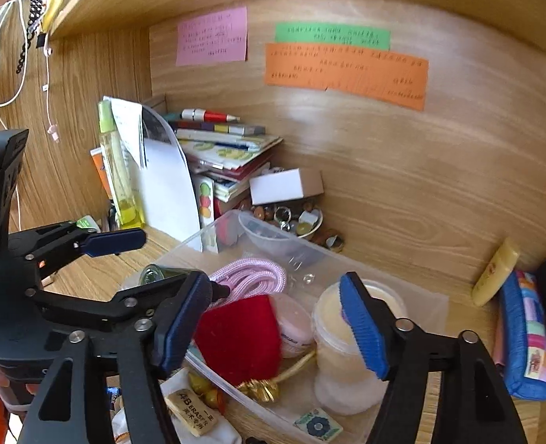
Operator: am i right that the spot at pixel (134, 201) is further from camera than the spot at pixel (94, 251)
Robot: Yes.
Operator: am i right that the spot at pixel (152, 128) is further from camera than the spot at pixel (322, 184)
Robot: No.
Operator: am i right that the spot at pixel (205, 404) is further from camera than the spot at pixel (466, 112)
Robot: No.
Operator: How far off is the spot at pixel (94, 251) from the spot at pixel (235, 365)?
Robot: 14.1 cm.
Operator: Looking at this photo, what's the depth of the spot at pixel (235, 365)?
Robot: 16.4 cm.
